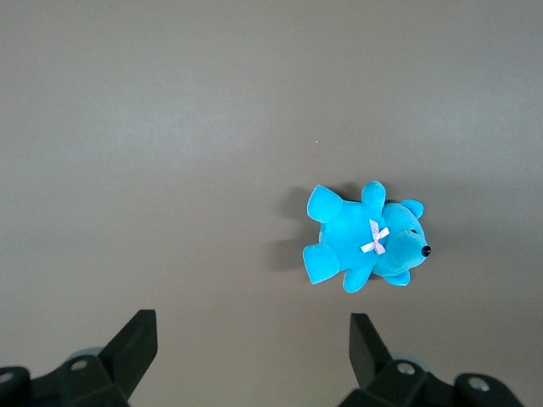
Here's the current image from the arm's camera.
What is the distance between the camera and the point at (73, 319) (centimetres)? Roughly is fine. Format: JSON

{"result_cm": 60}

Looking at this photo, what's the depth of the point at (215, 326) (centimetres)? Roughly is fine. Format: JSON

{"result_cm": 59}

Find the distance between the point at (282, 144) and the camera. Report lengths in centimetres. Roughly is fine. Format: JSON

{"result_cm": 53}

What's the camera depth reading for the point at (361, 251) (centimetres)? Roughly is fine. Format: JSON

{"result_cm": 50}

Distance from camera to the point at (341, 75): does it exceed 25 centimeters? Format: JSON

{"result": true}

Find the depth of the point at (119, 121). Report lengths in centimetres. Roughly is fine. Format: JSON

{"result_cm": 53}

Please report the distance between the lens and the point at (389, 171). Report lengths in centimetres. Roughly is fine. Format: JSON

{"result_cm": 52}

